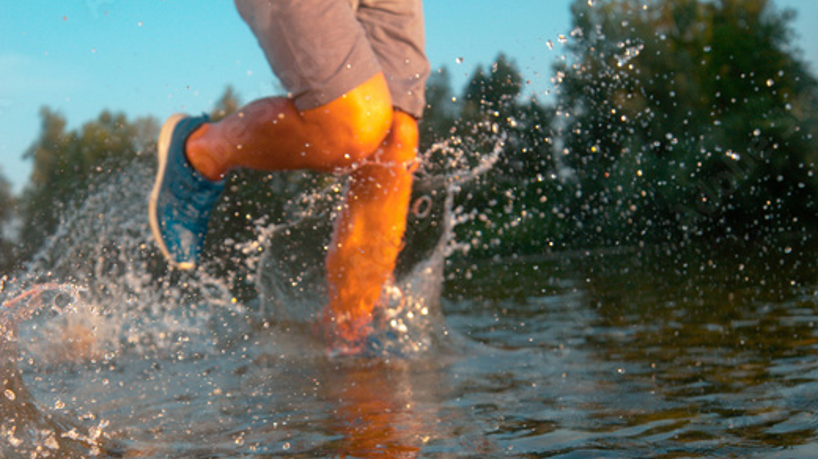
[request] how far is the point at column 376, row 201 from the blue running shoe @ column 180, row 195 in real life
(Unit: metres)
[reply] 0.4 meters
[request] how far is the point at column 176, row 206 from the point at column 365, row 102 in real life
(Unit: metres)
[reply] 0.4 meters
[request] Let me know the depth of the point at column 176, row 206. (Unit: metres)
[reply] 1.9 meters from the camera.
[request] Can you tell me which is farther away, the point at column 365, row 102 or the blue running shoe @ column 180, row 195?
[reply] The blue running shoe @ column 180, row 195 is the farther one.
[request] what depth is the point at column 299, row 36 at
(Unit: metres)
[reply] I'd say 1.6 meters.
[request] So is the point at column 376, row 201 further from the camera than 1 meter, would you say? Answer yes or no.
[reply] yes
